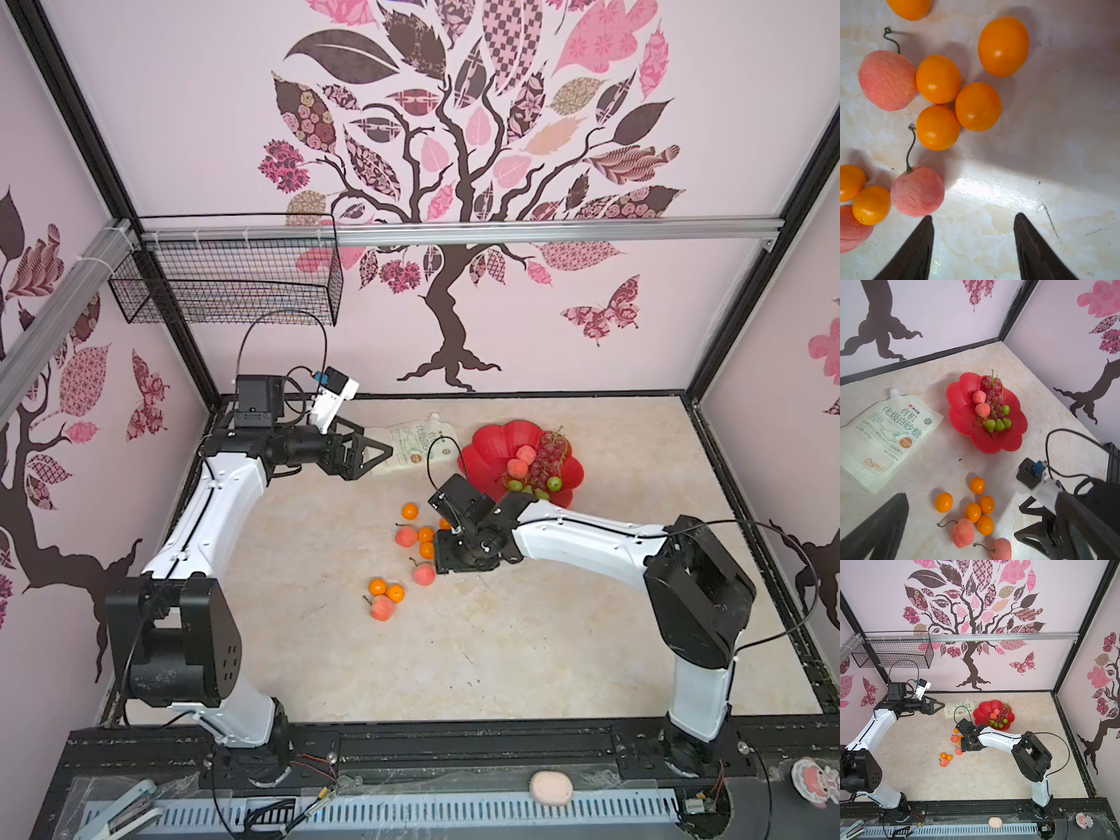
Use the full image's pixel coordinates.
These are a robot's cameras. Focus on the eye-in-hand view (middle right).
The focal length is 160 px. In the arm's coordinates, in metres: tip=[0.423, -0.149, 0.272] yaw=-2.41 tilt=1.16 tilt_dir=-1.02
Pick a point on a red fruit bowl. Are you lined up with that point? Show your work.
Red fruit bowl: at (962, 415)
Where the gripper would land if it went straight down: (924, 530)
Offset right in the picture ≈ 0.054 m
Offset up in the picture ≈ 0.253 m
Picture right, in the arm's axes = (cos(yaw), sin(yaw)) = (cos(-2.41), sin(-2.41)) = (-0.744, -0.668)
Picture up, in the arm's axes = (-sin(yaw), cos(yaw)) = (0.668, -0.744)
Move = offset right × picture right + offset up × picture up = 0.054 × (-0.744, -0.668) + 0.253 × (0.668, -0.744) = (0.129, -0.224) m
Goal = tip + move = (0.423, -0.149) + (0.129, -0.224) = (0.552, -0.373) m
Distance to move = √(0.129² + (-0.224)²) = 0.258 m
Lined up (within 0.02 m)? 0.258 ≥ 0.02, so no
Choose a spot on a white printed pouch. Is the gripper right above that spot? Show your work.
White printed pouch: at (880, 437)
Where the gripper would land if it went straight down: (924, 530)
Offset right in the picture ≈ -0.119 m
Offset up in the picture ≈ 0.143 m
Picture right, in the arm's axes = (cos(yaw), sin(yaw)) = (cos(-2.41), sin(-2.41)) = (-0.744, -0.668)
Picture up, in the arm's axes = (-sin(yaw), cos(yaw)) = (0.668, -0.744)
Move = offset right × picture right + offset up × picture up = -0.119 × (-0.744, -0.668) + 0.143 × (0.668, -0.744) = (0.184, -0.027) m
Goal = tip + move = (0.423, -0.149) + (0.184, -0.027) = (0.607, -0.176) m
Distance to move = √(0.184² + (-0.027)²) = 0.186 m
Lined up (within 0.02 m)? 0.186 ≥ 0.02, so no
